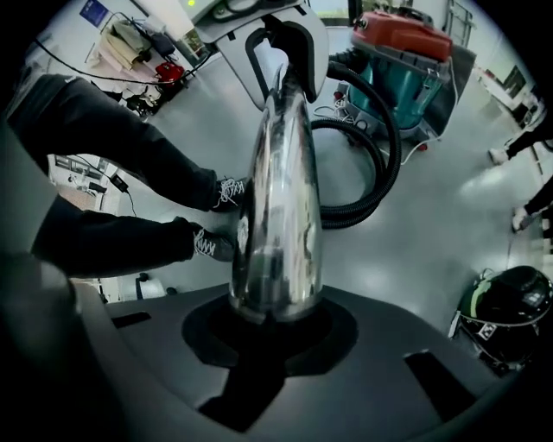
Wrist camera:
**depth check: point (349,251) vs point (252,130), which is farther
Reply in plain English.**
I think point (252,130).

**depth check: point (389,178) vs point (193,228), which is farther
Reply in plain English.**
I think point (193,228).

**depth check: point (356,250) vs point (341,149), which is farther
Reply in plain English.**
I think point (341,149).

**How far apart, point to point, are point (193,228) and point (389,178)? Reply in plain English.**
Roughly 672 millimeters.

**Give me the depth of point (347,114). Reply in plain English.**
It's about 426 millimeters away.

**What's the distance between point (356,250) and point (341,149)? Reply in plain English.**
Best guess: 386 millimeters.

